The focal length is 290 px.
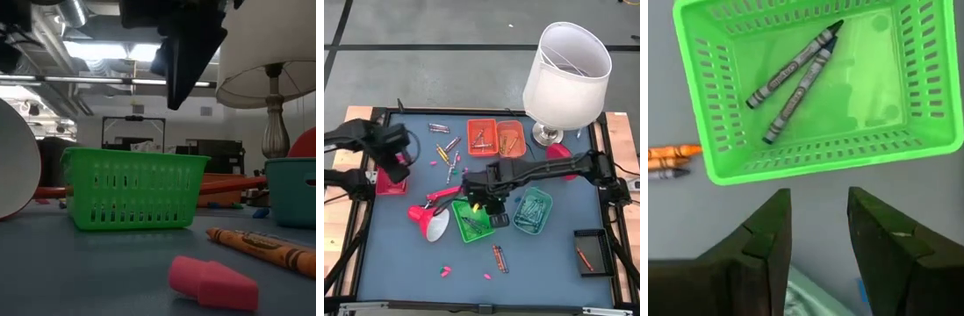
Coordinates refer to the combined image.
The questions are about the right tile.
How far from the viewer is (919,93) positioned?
0.20m

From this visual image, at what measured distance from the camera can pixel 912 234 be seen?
0.07 meters

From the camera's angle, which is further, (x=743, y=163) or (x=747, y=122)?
(x=747, y=122)

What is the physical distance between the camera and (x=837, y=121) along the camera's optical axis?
221 mm

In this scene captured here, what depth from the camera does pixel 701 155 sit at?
9.20 inches

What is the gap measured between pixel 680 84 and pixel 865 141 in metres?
0.15

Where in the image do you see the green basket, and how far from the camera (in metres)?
[722,167], 0.182 metres

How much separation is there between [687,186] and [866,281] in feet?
0.64

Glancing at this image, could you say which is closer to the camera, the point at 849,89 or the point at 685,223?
the point at 849,89

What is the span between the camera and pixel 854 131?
0.22 m

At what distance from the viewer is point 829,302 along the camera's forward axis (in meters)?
0.23

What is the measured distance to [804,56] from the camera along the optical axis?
0.675ft

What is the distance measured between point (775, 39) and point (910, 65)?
99 millimetres

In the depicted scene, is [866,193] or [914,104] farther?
[914,104]

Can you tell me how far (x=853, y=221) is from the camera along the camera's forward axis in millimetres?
97

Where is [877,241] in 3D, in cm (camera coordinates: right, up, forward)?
(1.9, -2.3, 7.8)

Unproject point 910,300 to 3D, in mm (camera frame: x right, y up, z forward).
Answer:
(23, -31, 63)

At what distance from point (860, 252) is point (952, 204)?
0.17 m
